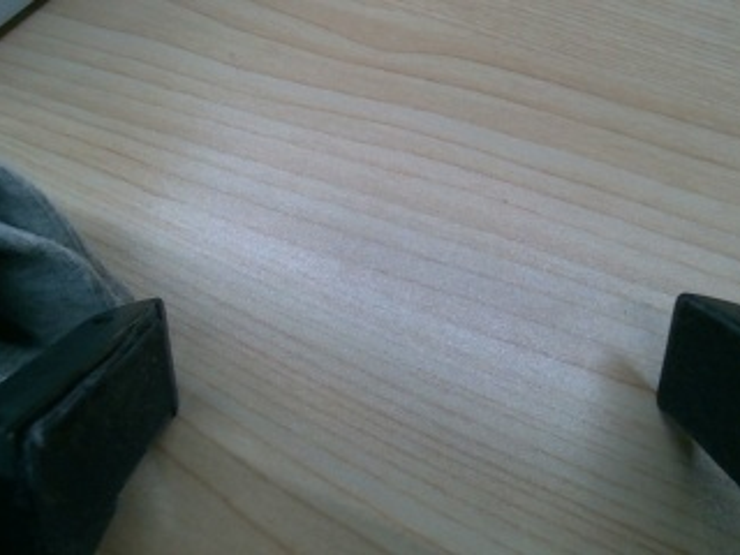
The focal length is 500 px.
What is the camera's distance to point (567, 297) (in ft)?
0.350

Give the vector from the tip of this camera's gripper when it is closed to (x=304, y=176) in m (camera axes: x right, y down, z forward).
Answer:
(-0.025, -0.031, 0.008)

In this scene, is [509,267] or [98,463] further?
[509,267]

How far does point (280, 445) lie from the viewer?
0.093 m

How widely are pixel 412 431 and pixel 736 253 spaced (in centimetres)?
8.4

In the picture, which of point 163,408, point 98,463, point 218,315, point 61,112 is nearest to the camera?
point 98,463

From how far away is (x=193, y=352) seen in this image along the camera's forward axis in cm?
10.1

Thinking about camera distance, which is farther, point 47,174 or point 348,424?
point 47,174

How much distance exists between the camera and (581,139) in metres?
0.126

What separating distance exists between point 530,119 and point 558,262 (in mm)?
42

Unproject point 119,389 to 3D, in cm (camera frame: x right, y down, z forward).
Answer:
(-3.3, 1.5, 6.6)

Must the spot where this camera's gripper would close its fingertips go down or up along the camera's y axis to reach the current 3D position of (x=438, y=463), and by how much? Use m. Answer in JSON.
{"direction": "down", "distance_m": 0.028}

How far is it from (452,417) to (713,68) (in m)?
0.124

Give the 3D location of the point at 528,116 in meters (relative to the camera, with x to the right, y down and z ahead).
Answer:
(0.041, -0.042, 0.129)

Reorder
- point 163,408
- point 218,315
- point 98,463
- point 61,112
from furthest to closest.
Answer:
point 61,112 > point 218,315 > point 163,408 > point 98,463

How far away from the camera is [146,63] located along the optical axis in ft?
0.454

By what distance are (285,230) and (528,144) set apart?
6.4cm

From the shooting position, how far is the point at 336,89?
0.439ft

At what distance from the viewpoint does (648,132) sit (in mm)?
127

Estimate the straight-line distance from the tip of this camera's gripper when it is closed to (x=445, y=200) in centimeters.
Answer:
2.6

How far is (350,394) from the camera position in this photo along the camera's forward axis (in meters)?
0.097

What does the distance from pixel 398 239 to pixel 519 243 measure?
27 millimetres

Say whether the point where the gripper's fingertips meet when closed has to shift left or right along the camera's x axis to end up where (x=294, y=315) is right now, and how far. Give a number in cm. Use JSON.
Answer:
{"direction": "left", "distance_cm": 2.5}

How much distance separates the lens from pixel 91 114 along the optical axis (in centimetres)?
13.0

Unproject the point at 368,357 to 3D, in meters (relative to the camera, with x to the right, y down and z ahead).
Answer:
(0.000, 0.016, 0.101)

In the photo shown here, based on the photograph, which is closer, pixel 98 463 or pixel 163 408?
pixel 98 463
